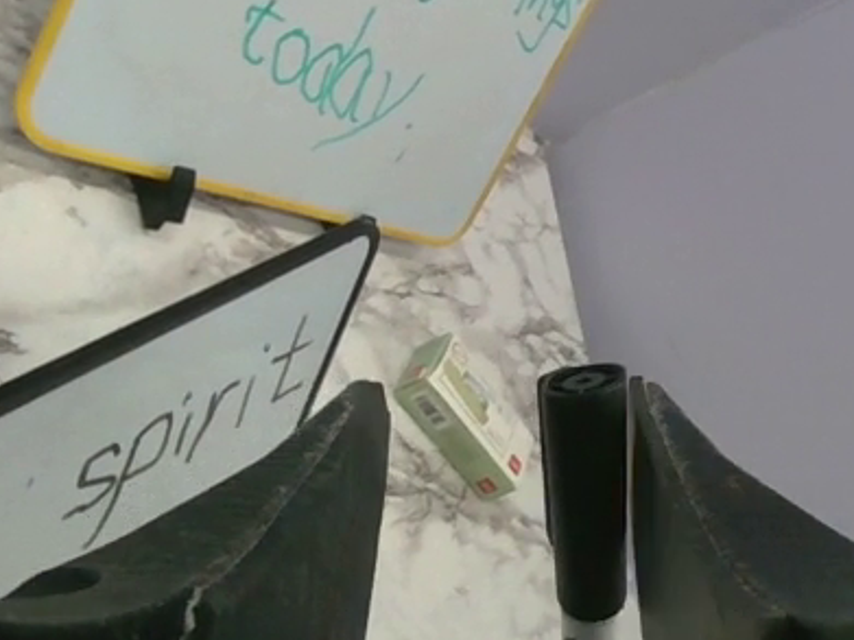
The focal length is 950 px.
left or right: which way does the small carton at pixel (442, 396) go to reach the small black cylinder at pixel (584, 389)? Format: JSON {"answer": "right"}
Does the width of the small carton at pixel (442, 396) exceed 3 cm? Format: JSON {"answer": true}
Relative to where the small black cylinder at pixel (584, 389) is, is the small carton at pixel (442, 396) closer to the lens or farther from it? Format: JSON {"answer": "farther"}
